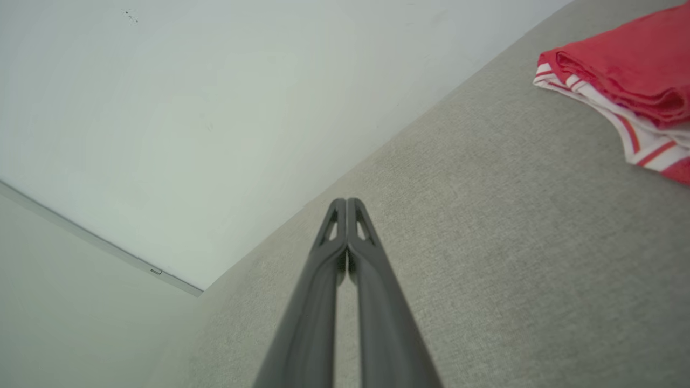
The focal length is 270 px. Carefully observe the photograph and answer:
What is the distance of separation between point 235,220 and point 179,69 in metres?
0.446

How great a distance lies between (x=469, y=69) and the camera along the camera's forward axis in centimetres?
56.0

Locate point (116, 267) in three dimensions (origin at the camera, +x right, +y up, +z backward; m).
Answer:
(-0.807, -0.276, -0.908)

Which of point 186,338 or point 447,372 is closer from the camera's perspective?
point 447,372

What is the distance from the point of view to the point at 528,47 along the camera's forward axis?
13.36 inches

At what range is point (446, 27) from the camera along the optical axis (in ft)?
1.714

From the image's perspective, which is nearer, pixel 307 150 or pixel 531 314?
pixel 531 314

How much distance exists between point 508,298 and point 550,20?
1.343 ft

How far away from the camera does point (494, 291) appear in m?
0.172

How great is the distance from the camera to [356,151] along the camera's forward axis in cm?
67.8

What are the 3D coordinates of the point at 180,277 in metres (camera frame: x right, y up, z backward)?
(-0.647, -0.349, -1.027)

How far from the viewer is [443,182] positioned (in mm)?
269

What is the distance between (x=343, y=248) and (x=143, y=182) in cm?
92.0

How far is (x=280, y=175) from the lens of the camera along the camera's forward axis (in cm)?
73.2

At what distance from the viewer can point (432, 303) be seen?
0.196 meters

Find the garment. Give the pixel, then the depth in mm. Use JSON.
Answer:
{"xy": [627, 75], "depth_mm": 163}

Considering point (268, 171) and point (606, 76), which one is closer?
point (606, 76)

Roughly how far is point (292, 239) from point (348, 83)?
365 millimetres
